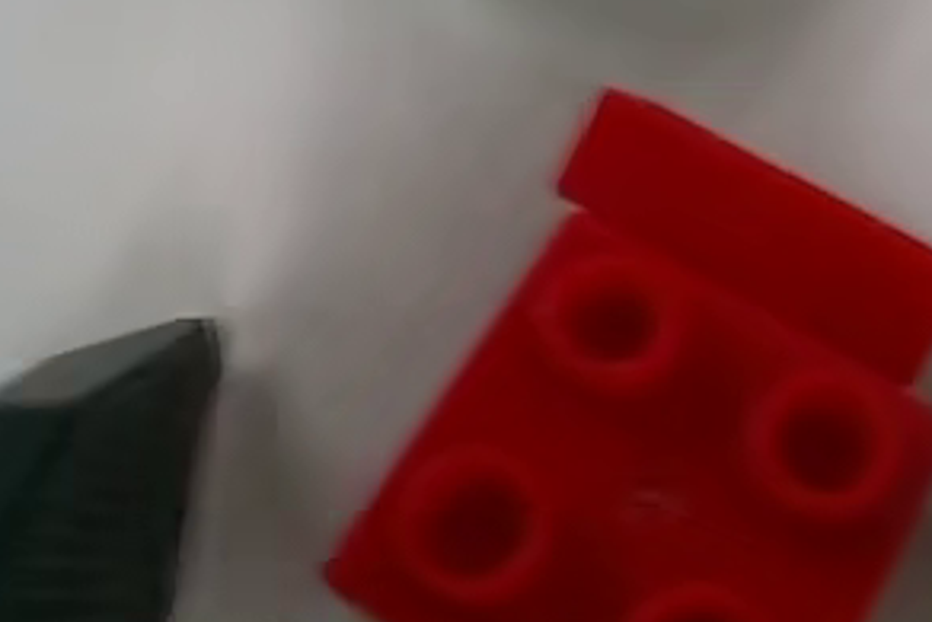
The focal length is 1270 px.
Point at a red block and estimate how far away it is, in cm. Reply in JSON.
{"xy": [643, 524], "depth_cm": 8.6}
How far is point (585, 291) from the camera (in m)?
0.092
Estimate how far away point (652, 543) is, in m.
0.086
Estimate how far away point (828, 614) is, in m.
0.083
